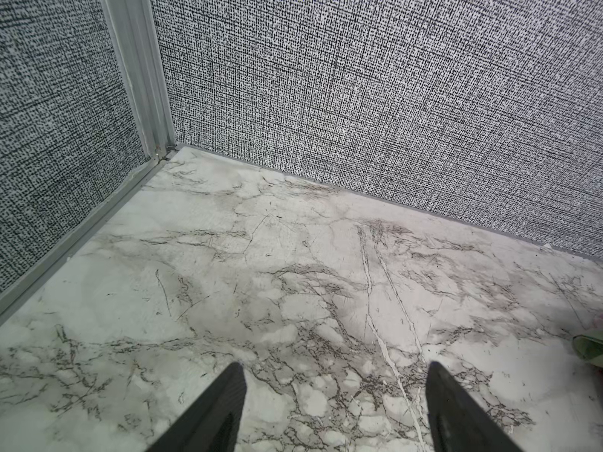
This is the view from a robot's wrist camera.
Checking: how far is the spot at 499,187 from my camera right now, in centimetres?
45.6 cm
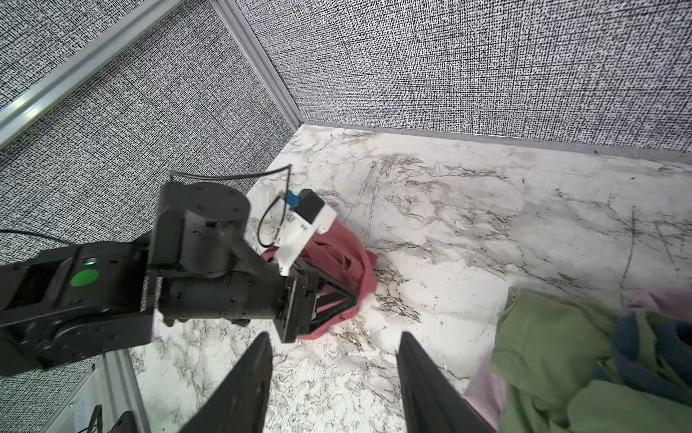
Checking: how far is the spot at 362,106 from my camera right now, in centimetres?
59.0 cm
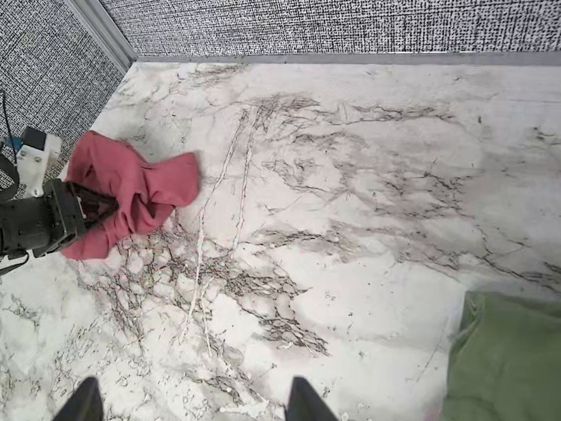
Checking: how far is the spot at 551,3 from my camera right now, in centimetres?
37.3 cm
